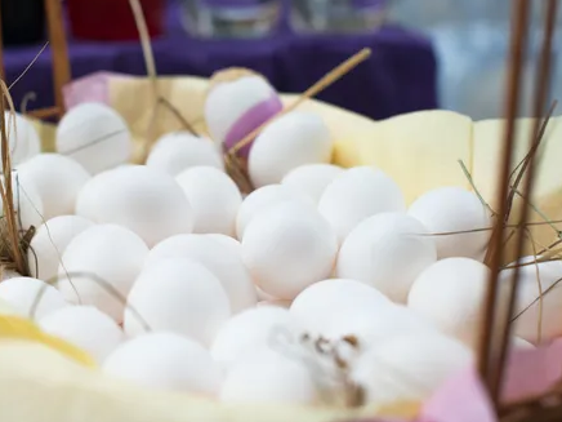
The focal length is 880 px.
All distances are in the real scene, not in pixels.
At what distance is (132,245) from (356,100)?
2.26 ft

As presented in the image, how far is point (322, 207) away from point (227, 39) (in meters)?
0.64

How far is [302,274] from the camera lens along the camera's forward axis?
439 mm

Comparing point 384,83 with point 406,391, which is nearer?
point 406,391

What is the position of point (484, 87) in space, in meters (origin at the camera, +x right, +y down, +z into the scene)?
(0.37, -0.23, 1.62)

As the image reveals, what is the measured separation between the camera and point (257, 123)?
0.60 metres

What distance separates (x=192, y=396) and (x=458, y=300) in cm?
15

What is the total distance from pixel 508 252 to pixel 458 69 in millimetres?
1293

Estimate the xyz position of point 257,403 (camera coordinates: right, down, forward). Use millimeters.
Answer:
(-8, 66, 302)

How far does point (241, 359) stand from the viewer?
35 cm

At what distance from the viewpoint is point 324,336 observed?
1.24 feet

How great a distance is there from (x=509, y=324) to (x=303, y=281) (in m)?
0.16

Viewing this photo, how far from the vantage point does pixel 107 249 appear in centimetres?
42

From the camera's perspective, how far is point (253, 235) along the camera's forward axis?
1.45 ft

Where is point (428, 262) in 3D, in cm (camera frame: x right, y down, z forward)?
(7, 3, 44)

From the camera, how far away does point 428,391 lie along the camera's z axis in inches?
12.5

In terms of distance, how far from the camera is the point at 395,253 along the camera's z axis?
431mm

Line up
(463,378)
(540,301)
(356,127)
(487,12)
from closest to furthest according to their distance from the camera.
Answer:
1. (463,378)
2. (540,301)
3. (356,127)
4. (487,12)

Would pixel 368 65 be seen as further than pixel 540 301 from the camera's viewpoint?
Yes

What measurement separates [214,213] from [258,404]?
226 mm

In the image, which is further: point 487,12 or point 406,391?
point 487,12

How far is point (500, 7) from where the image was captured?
1.89m

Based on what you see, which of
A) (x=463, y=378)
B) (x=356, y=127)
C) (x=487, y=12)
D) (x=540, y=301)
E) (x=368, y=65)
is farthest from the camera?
(x=487, y=12)
